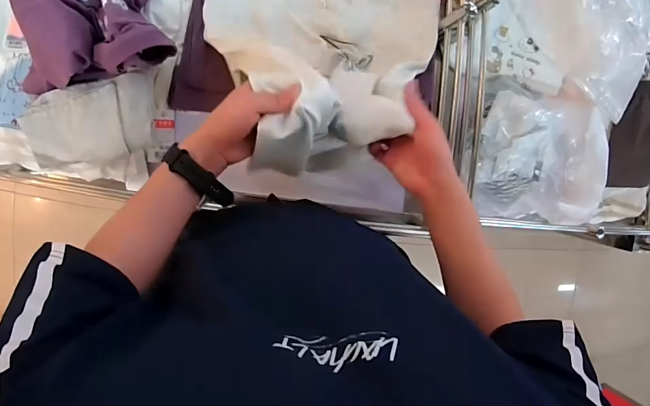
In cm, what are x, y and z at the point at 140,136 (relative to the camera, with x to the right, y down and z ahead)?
(-27.8, -9.6, 58.1)

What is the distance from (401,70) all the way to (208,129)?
13.49 inches

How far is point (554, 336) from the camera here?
0.394 meters

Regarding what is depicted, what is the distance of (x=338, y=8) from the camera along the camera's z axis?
2.216ft

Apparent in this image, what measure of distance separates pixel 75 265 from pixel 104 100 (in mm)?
332

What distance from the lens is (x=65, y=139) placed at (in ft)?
1.874

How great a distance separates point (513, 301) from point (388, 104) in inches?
10.95

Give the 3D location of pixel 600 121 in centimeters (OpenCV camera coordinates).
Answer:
(53.7, -14.2, 67.3)

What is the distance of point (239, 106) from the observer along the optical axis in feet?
1.335

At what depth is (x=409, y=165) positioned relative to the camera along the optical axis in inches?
19.14

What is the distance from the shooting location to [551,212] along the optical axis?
2.391ft

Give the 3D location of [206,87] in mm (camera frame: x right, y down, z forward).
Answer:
(-202, -194, 671)

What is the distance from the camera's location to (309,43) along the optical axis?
662 millimetres

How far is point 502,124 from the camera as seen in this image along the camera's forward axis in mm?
666

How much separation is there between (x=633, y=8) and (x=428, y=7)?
1.502 feet

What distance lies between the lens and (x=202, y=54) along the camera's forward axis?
0.657m
